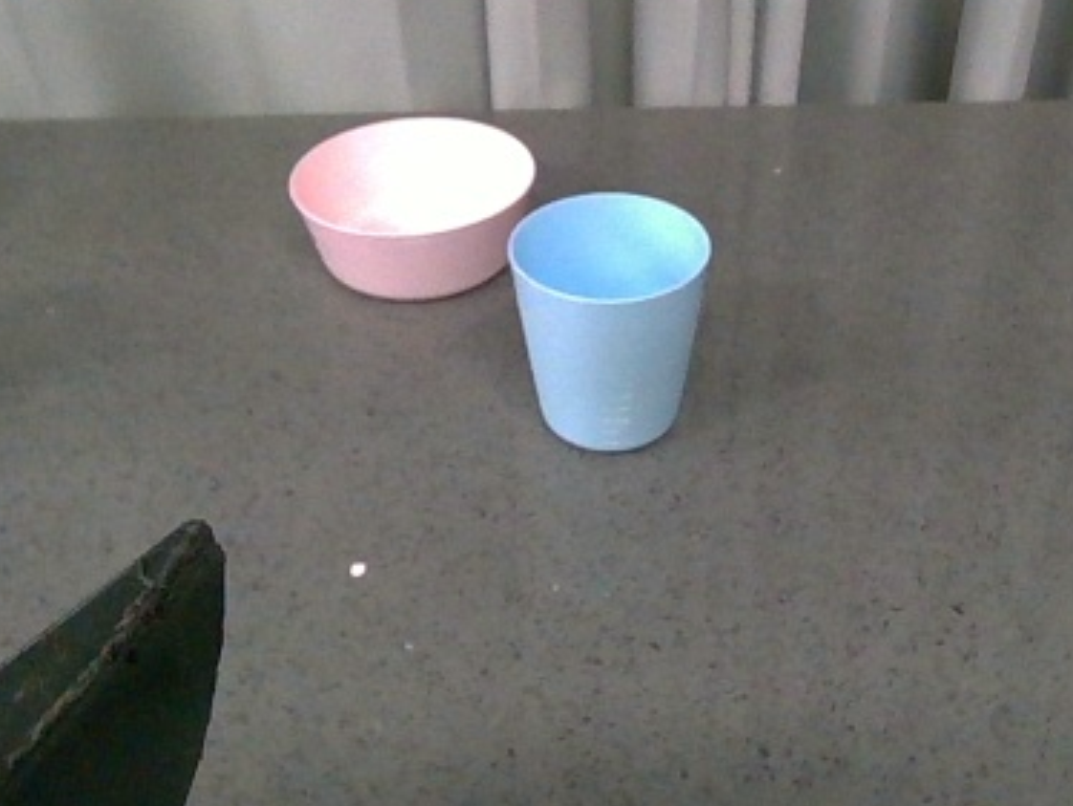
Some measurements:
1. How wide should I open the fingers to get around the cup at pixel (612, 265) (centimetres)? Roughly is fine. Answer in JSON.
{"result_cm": 7}
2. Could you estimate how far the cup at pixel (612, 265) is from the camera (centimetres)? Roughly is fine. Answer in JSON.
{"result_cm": 47}
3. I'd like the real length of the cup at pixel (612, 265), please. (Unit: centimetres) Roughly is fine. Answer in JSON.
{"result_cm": 10}
